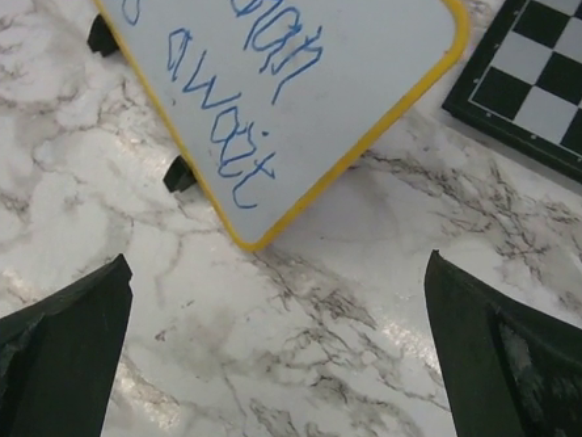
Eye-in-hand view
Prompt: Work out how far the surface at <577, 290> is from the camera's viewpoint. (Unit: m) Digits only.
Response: 0.359

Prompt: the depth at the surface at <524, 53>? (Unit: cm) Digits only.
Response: 38.9

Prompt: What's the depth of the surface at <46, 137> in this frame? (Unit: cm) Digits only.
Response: 42.6

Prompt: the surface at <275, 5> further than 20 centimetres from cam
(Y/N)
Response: Y.

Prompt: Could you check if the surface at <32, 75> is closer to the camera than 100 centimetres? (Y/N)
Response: Y.

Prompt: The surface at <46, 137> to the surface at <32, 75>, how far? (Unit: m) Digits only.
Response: 0.063

